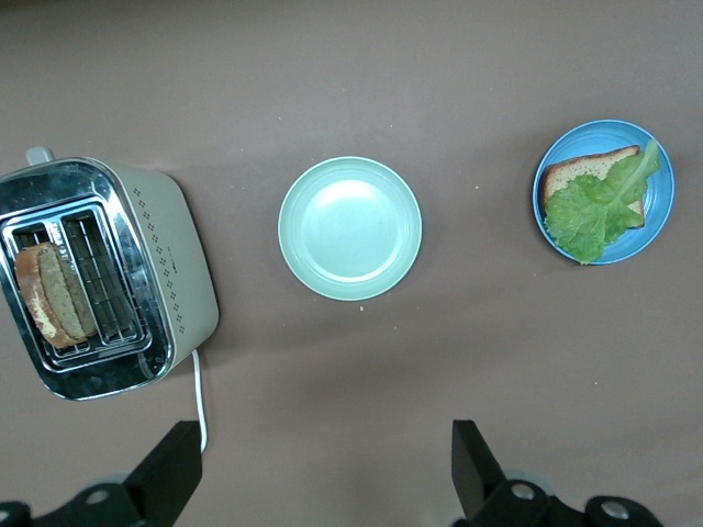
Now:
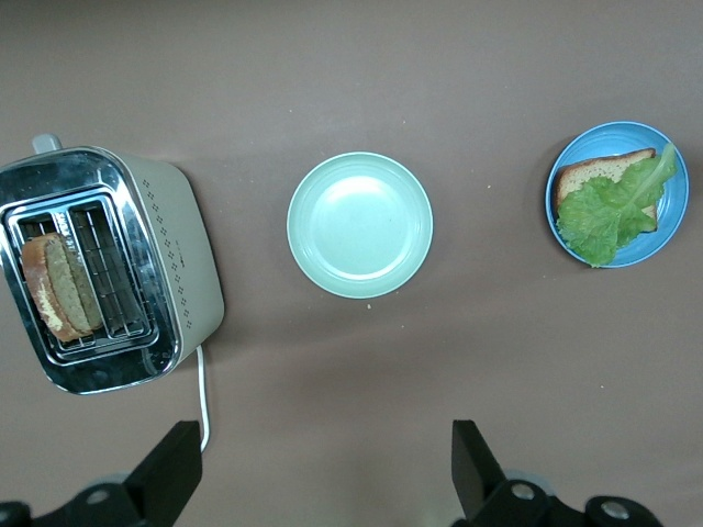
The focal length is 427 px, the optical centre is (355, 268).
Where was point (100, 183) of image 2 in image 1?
[91, 193]
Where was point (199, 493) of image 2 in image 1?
[198, 498]
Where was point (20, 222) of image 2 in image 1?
[14, 232]
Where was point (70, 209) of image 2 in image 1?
[63, 218]
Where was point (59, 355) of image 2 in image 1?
[55, 362]
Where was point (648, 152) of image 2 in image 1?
[633, 149]
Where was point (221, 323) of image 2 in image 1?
[216, 328]
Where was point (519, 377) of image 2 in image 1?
[512, 375]
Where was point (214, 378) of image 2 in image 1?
[211, 382]
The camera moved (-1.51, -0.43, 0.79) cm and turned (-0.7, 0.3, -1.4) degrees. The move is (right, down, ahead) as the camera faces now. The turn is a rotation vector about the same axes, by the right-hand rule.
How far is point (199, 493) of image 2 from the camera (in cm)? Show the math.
Same point in image 1: (198, 498)
Lens distortion: small
With the camera's turn undone = (198, 498) rotated by (0.7, -0.3, 1.4) degrees = (191, 488)
Disparity in x = 191 − 199 = -8 px, too small to triangulate
Depth by eye ≈ 66.4 cm
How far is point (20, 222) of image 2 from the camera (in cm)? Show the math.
Same point in image 1: (14, 232)
Lens distortion: small
With the camera's turn undone = (14, 232) rotated by (0.7, -0.3, 1.4) degrees = (11, 218)
Disparity in x = 11 − 20 = -9 px, too small to triangulate
Depth by eye ≈ 41.6 cm
